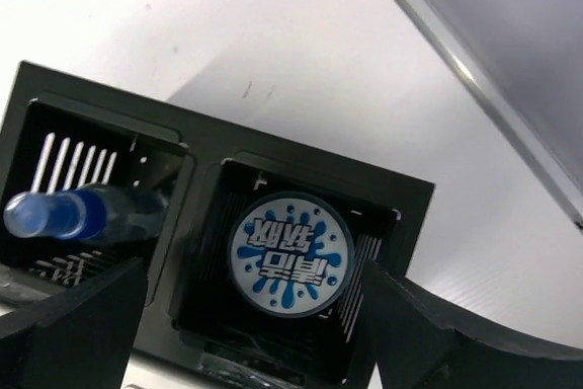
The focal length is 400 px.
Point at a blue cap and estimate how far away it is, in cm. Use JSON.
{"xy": [71, 215], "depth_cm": 16.2}
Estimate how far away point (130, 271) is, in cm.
13.3
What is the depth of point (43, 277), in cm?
17.5
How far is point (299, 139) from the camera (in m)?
0.29
